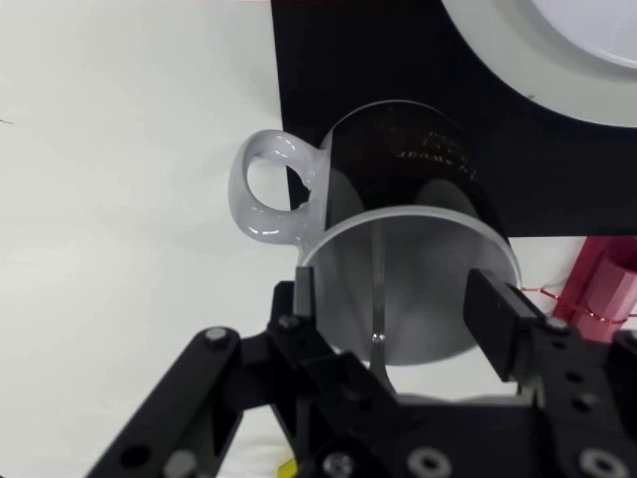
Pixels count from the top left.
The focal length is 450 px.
### How much distance lies between the black table mat located at column 336, row 59 and the surface at column 134, row 143, point to point (inches)? Write 'n/a' for anything that's not in the picture.
4.8 inches

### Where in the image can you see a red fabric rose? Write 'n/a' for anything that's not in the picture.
n/a

### Which one is farther, camera-wise: the surface at column 143, row 314 or the surface at column 513, row 228?
The surface at column 143, row 314

